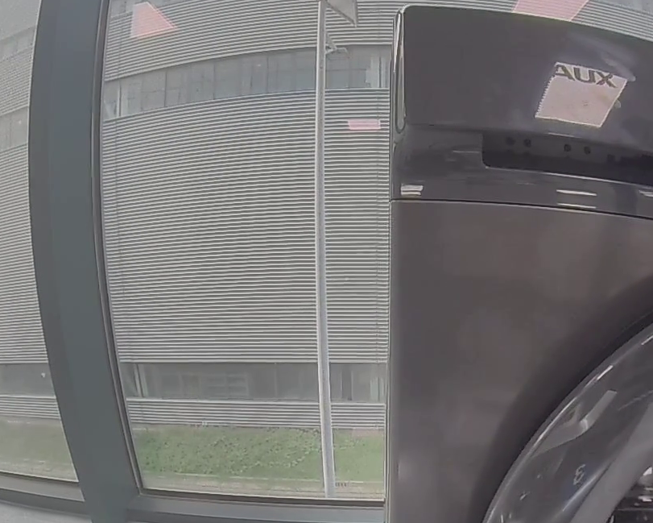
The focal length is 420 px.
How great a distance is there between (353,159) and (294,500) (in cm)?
83.2

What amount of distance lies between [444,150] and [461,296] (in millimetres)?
85

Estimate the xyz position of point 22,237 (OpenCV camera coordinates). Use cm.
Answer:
(-81.5, -10.8, 104.4)

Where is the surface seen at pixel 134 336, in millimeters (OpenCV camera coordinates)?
(-482, 166, 1013)

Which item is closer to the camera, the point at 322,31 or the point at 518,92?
the point at 518,92

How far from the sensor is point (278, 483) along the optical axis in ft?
3.191

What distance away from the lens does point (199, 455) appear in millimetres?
1003

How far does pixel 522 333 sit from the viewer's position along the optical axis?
0.234 meters

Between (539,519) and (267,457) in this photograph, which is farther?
(267,457)

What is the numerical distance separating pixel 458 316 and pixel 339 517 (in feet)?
2.887

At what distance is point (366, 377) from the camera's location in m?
0.924

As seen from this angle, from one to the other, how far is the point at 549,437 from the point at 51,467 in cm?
141.4

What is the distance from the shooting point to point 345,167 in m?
0.914

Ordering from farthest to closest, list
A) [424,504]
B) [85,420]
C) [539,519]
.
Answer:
[85,420]
[424,504]
[539,519]

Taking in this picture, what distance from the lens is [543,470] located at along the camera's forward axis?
0.676 ft

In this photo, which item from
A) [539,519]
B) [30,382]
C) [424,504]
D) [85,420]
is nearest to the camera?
[539,519]

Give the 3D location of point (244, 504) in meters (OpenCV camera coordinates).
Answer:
(-0.234, 0.614, 0.966)

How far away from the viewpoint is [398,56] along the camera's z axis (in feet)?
0.805

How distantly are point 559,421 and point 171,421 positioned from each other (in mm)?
1020

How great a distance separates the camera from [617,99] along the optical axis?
21.4 centimetres

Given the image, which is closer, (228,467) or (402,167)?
(402,167)

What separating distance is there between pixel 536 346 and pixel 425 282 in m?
0.080

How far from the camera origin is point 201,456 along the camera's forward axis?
1003 mm
